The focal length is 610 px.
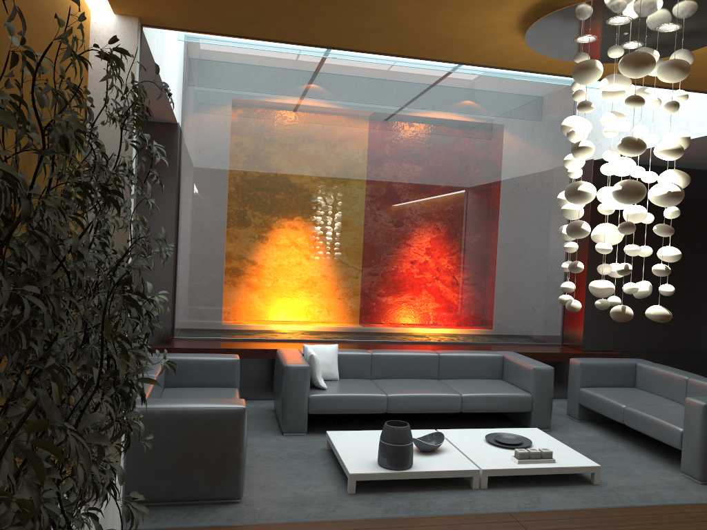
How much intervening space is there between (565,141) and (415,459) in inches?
201

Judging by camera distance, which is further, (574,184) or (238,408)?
(238,408)

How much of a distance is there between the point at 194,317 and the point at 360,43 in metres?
4.39

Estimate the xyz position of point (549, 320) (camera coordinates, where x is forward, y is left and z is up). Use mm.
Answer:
(8103, -2590, -736)

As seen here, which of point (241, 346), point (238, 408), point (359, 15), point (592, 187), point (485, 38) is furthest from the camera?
point (241, 346)

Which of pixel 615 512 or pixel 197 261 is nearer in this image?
pixel 615 512

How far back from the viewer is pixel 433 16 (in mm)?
3222

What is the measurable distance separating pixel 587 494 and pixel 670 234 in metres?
2.50

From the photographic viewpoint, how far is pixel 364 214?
752 cm

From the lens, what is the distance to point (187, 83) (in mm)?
7029

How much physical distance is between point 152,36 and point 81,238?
8.98ft

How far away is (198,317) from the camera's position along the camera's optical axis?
23.5 ft

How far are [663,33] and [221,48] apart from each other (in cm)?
521

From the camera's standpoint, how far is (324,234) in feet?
24.4

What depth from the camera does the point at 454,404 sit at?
19.6 feet

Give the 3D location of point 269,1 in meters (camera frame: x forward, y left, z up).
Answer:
(3.13, 0.43, 1.35)

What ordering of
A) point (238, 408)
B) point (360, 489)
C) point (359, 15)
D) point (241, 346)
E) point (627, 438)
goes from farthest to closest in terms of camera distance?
point (241, 346), point (627, 438), point (360, 489), point (238, 408), point (359, 15)

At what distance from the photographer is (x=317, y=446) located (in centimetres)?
540

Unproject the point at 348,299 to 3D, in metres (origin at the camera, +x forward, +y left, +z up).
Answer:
(7.52, 0.06, -0.43)

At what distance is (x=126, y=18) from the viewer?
135 inches

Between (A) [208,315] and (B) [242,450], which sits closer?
(B) [242,450]

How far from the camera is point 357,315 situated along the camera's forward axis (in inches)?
297

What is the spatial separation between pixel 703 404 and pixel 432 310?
11.2 feet
